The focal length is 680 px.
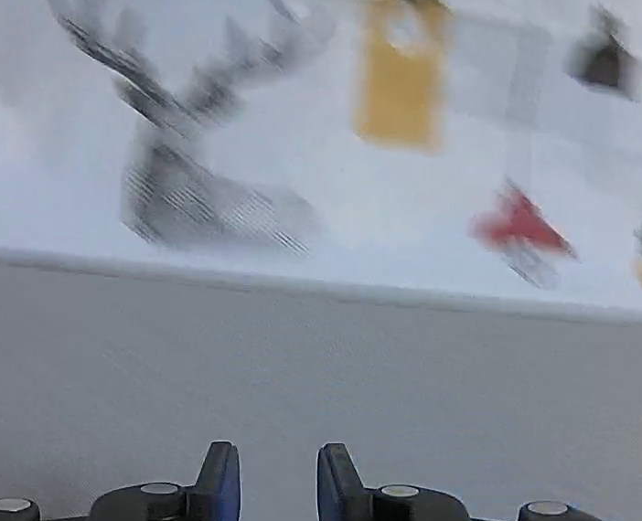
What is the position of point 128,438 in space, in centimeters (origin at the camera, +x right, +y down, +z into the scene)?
(-9.0, 8.3, 30.4)

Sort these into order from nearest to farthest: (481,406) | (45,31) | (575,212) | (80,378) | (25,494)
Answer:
(25,494) < (80,378) < (481,406) < (45,31) < (575,212)

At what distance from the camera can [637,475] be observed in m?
0.356

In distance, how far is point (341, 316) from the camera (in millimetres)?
400

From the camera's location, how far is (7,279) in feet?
1.168

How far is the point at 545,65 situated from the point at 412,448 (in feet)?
1.042

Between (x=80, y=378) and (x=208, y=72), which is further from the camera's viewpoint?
(x=208, y=72)

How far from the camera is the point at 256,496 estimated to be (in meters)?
0.299

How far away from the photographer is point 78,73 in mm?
438

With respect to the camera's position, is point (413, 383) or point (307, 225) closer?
point (413, 383)

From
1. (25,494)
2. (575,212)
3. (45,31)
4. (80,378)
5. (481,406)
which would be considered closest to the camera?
(25,494)

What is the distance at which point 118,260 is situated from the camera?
0.390 meters

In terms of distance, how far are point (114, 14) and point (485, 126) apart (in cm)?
27.8

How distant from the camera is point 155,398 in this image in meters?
0.325

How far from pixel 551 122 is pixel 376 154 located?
0.148m

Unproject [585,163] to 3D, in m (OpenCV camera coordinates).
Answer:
(0.212, -0.079, 0.513)

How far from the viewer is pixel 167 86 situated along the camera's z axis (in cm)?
45.0

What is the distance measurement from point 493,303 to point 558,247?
89mm

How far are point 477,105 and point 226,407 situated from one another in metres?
0.296

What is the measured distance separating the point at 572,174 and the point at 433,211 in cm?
12.8

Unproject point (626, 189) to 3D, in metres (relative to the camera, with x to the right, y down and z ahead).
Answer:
(0.254, -0.061, 0.523)

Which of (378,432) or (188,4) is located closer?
(378,432)

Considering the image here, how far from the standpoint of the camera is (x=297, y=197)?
0.456 metres
